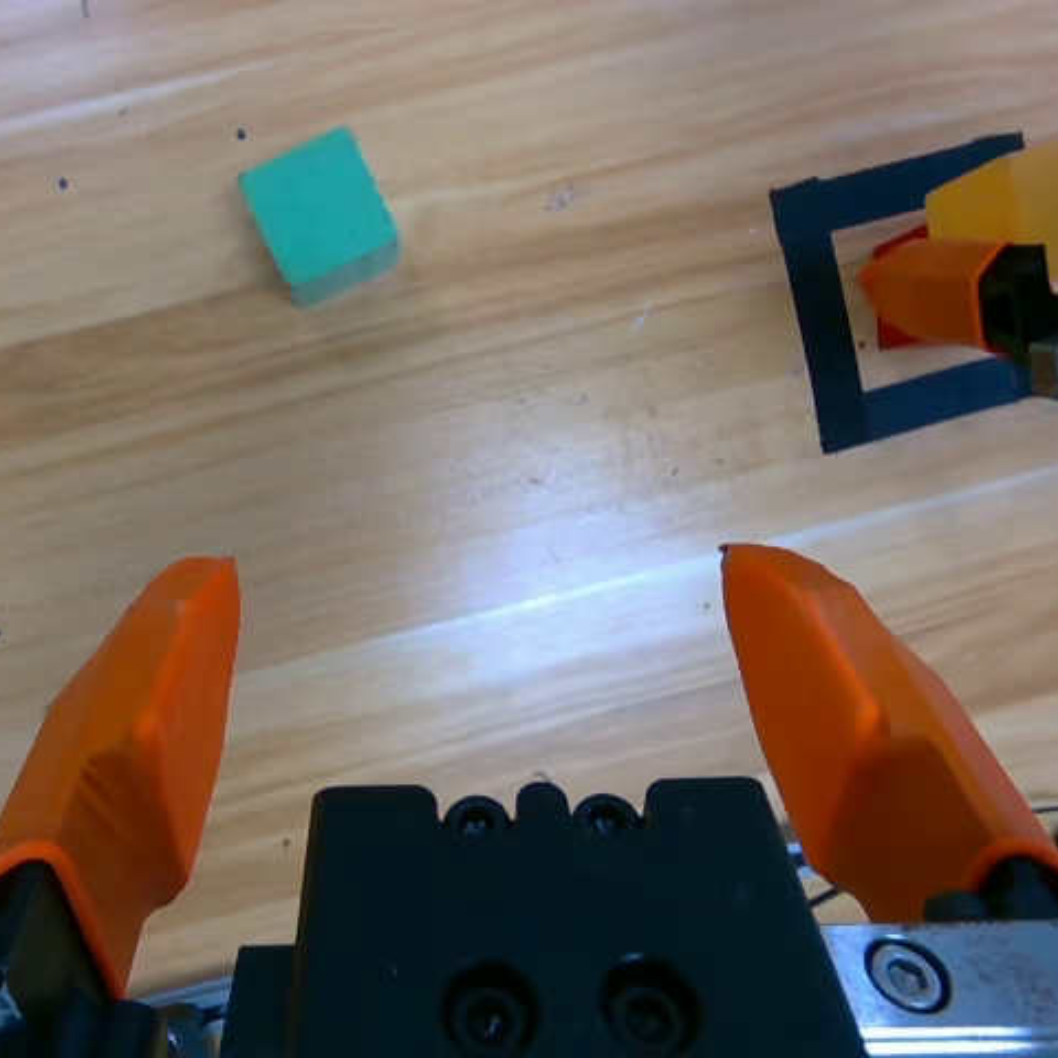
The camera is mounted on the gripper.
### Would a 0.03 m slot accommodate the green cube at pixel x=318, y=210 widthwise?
No.

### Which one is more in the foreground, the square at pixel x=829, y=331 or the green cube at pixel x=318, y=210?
The green cube.

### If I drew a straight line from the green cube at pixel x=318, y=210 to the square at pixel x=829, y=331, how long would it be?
19.9 cm.

